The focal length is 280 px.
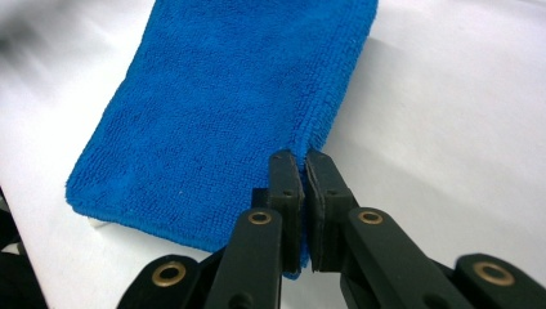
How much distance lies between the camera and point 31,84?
9.19 inches

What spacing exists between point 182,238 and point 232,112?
0.233 ft

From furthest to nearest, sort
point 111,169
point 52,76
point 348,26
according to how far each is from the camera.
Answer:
point 52,76 → point 111,169 → point 348,26

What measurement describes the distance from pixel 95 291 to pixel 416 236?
0.154m

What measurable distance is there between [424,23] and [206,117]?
137 mm

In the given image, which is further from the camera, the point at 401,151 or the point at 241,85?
the point at 241,85

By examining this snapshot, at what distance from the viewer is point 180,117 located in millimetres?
164

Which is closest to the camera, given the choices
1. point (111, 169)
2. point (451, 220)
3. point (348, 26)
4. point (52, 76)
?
point (451, 220)

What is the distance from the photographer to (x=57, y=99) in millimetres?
216

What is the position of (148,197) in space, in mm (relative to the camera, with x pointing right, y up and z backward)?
(-62, -22, -140)

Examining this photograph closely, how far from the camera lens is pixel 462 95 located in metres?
0.136

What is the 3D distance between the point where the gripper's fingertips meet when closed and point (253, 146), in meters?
0.033

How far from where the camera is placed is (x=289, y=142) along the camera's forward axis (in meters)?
0.120

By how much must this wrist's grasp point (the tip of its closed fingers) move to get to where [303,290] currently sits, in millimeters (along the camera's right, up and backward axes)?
(4, -50, -4)

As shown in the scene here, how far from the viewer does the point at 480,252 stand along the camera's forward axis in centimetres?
10.7

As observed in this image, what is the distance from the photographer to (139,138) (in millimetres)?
165

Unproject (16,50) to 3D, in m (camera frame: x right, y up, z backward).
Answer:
(-0.244, 0.098, -0.265)

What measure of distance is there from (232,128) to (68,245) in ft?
0.372

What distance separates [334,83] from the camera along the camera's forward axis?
0.120 m

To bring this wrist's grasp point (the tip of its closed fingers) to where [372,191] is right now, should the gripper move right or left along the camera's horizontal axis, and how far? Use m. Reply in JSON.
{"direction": "right", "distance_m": 0.037}

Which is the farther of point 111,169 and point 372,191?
point 111,169

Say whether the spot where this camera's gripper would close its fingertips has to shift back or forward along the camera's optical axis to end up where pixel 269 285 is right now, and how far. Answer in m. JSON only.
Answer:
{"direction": "back", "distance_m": 0.063}

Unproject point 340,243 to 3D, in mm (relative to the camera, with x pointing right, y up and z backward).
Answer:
(18, -24, -74)

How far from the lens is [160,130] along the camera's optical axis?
164 millimetres

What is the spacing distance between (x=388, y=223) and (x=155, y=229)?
0.102 metres

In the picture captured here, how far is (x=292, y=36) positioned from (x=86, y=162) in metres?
0.142

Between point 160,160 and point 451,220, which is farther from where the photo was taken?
point 160,160
